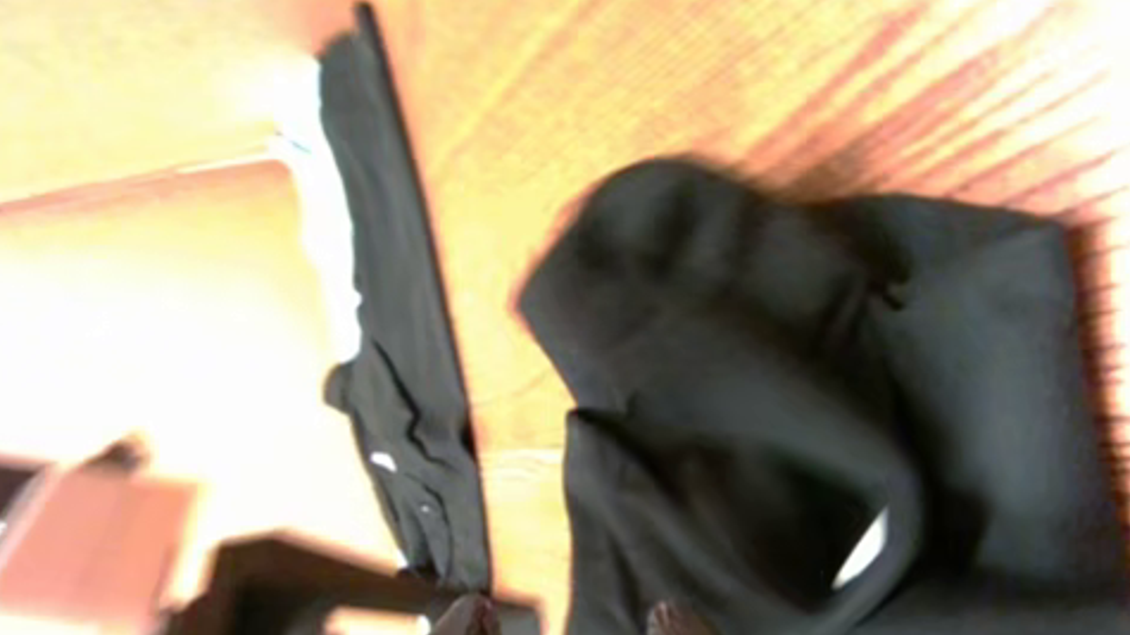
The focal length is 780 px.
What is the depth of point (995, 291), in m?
0.203
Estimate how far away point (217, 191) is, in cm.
89.7
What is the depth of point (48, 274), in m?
0.806
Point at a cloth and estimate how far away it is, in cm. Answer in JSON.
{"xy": [812, 355], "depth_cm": 23.4}
